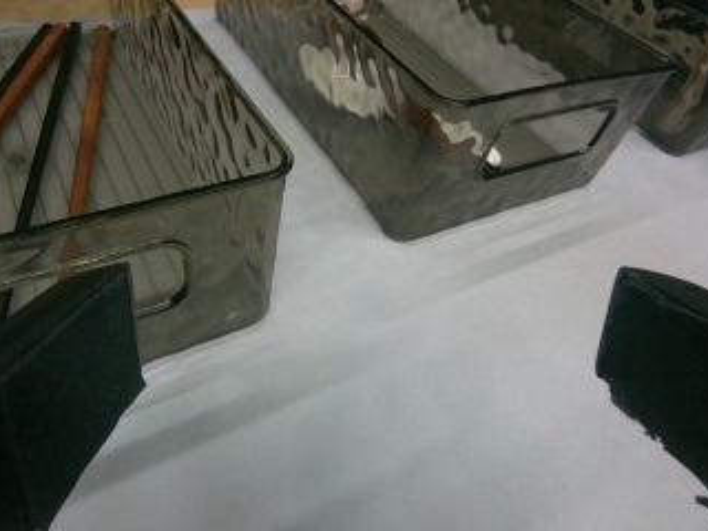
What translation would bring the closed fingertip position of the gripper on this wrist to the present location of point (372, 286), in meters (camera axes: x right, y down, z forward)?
(0.006, 0.002, 0.102)

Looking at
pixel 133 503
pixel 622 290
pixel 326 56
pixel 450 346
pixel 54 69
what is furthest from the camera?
pixel 54 69

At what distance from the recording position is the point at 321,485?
15.6 centimetres

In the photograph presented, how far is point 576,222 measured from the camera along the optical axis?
0.27 metres

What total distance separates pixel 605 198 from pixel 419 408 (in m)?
0.19

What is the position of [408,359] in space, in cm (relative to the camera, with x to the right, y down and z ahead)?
(2.1, 3.8, 19.4)

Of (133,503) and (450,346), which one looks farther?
(450,346)

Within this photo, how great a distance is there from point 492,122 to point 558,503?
0.14 m

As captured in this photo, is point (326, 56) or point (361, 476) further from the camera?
point (326, 56)

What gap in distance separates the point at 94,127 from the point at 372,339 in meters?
0.18

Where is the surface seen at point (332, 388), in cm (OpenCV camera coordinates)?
(-0.8, 4.6, 18.0)

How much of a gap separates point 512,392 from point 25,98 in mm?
286

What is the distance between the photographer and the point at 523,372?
0.660 ft

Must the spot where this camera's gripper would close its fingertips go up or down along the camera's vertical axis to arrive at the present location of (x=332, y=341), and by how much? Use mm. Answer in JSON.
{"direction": "down", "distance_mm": 23}

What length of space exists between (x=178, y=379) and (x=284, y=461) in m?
0.05

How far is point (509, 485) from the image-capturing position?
0.554ft

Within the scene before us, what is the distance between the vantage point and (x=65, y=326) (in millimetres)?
64

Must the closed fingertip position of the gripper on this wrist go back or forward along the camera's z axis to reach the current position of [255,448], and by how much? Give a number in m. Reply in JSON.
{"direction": "forward", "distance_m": 0.046}

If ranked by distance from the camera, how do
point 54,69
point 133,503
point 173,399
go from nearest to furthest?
point 133,503 < point 173,399 < point 54,69

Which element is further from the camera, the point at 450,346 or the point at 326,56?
the point at 326,56

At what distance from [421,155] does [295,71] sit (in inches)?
4.48

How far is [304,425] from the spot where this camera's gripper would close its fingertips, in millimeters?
76

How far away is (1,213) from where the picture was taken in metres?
0.20

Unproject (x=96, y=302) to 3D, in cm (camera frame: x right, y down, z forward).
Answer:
(-4.0, 0.6, 7.2)

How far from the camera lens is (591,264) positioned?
25.4cm

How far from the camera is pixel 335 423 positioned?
0.17m

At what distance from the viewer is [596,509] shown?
0.559 feet
